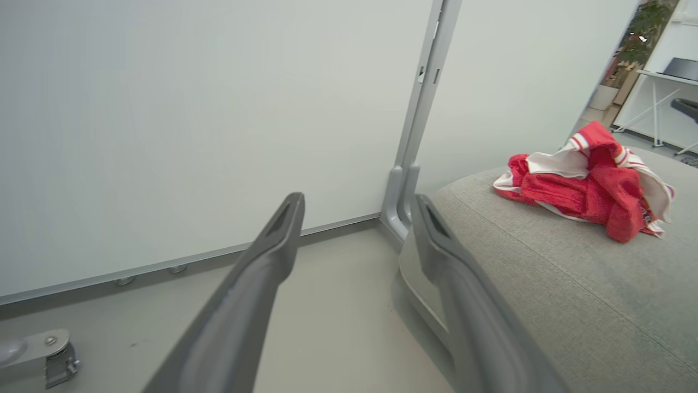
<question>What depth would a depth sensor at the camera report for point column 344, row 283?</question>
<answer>Depth: 28.1 inches.</answer>
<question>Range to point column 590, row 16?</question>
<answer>31.9 inches.</answer>
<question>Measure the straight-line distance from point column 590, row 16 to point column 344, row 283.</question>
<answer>45.8 inches</answer>
